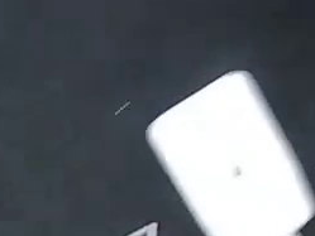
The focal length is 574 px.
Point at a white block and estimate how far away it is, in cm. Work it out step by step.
Location: (232, 165)
Edge pixels: (188, 210), (292, 147)
Apparent span = √((292 - 188)² + (210 - 147)²) = 122 px
Real span ≈ 3.9 cm
Distance from the camera = focal length · real span / apparent span = 574 · 3.9 / 122 = 18.3 cm
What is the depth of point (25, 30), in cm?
18.8
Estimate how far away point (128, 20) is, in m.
0.190
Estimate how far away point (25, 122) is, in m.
0.186
